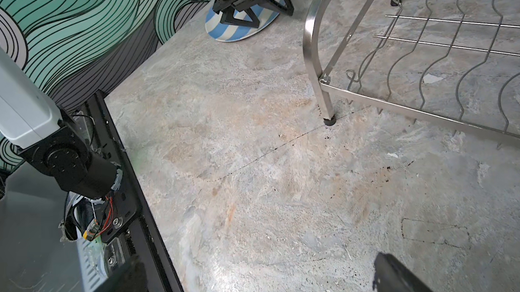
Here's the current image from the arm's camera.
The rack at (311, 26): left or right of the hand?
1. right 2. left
1. right
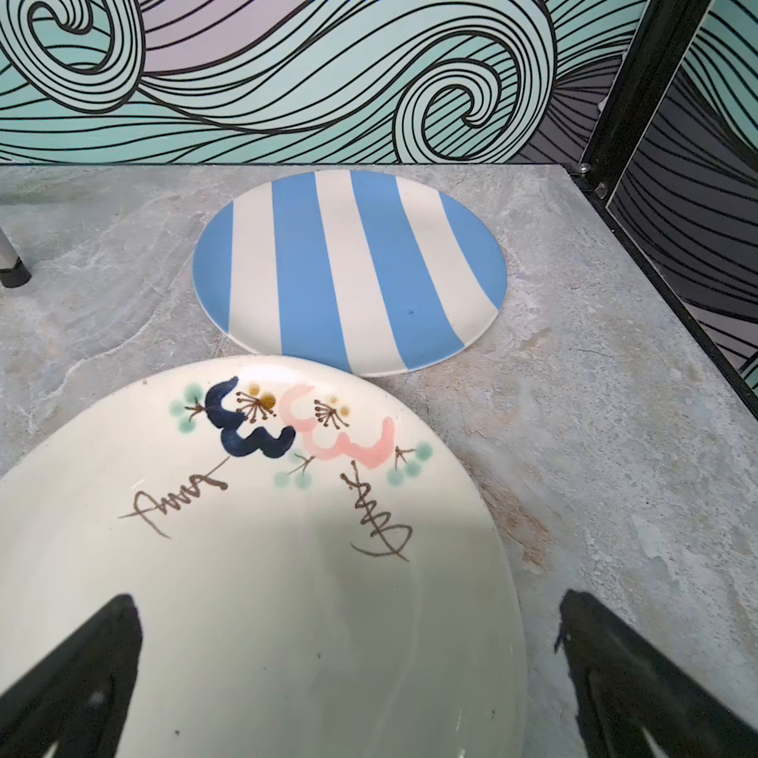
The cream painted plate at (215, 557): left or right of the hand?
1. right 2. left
2. left
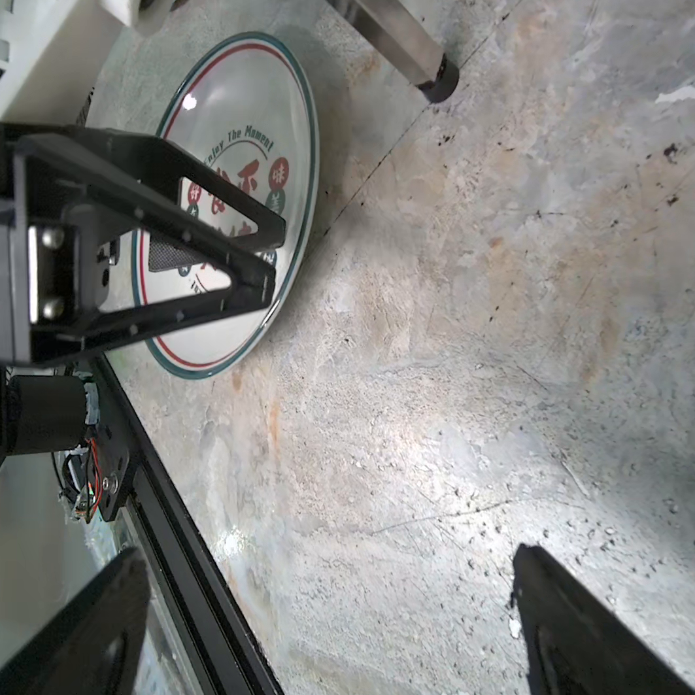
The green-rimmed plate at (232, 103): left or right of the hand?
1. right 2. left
2. left
